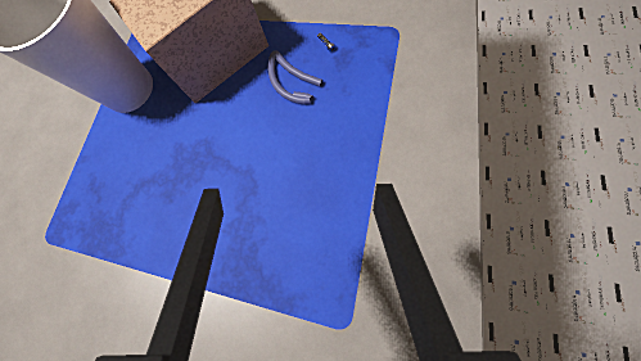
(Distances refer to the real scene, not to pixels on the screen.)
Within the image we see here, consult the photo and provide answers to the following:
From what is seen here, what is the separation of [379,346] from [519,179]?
1023 mm

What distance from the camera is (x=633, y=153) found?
1072 mm

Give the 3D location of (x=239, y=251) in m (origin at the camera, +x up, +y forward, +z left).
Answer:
(-0.057, 0.261, 0.067)

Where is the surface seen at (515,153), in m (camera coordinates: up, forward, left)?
(0.087, 1.105, -0.602)

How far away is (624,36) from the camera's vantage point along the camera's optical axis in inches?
46.21

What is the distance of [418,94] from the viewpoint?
28.3 cm

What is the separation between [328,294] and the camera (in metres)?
0.247

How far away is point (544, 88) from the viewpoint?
1.154 metres

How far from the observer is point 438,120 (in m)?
0.275

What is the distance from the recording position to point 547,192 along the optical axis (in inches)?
41.94

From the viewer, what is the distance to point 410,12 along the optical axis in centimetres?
30.5
